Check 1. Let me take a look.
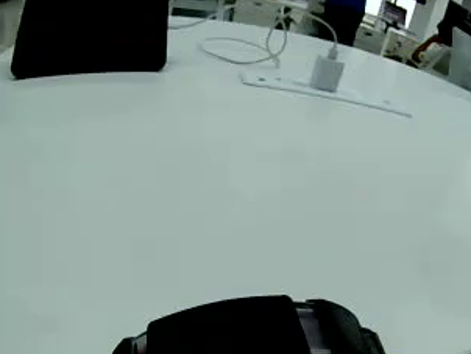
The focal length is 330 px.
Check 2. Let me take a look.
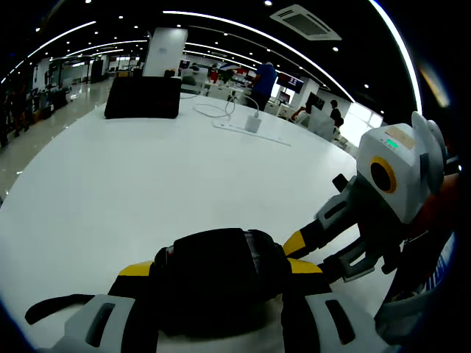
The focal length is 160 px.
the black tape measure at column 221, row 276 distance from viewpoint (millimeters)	58
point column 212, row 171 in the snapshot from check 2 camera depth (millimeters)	266
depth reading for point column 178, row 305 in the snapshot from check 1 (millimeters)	161
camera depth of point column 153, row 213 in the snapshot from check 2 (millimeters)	166
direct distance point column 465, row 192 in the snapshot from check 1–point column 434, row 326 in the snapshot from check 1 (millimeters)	230
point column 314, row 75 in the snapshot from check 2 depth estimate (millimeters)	4248
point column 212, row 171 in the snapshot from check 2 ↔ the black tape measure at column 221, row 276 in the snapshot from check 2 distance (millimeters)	219
